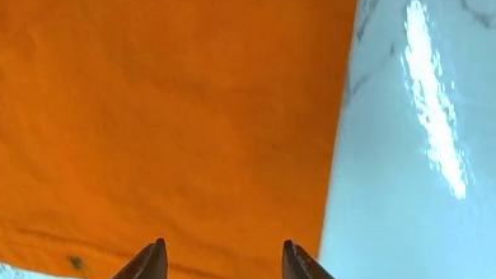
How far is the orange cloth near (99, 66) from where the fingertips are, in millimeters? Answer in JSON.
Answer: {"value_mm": 90}
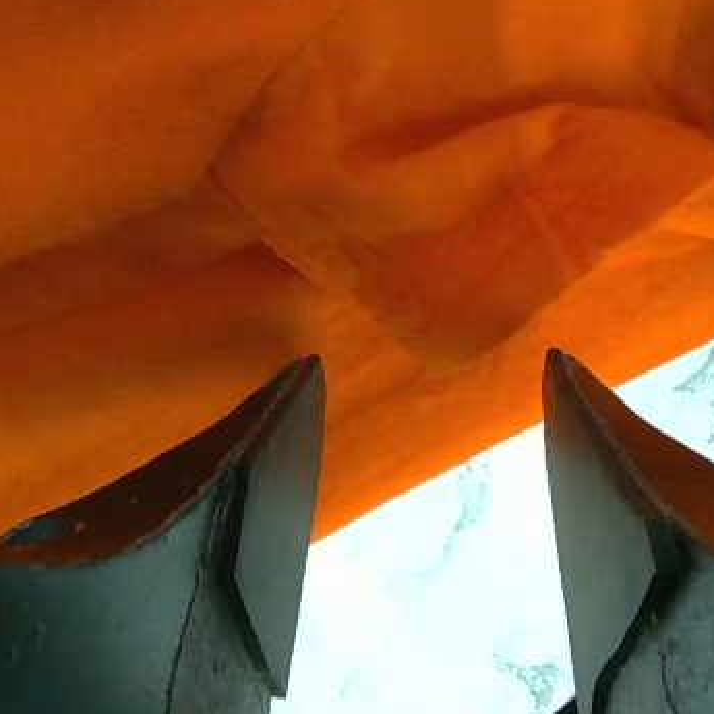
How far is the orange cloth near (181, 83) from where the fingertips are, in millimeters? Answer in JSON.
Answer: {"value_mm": 67}
